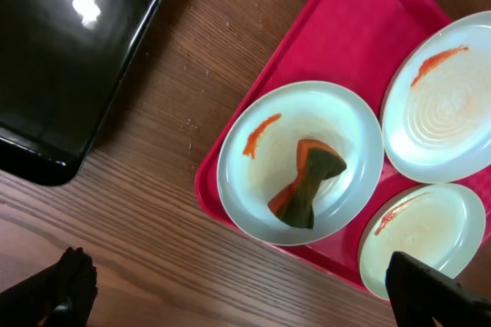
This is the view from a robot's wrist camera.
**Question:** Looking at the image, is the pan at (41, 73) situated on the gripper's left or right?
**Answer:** Left

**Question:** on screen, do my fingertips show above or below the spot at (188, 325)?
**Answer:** Above

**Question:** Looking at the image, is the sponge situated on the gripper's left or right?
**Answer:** Right

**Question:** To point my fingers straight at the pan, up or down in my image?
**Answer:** Up

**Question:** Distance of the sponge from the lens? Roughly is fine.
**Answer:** 31 centimeters

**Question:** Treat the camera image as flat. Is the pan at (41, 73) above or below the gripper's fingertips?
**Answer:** Above

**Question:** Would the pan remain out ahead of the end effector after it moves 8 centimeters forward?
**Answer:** Yep

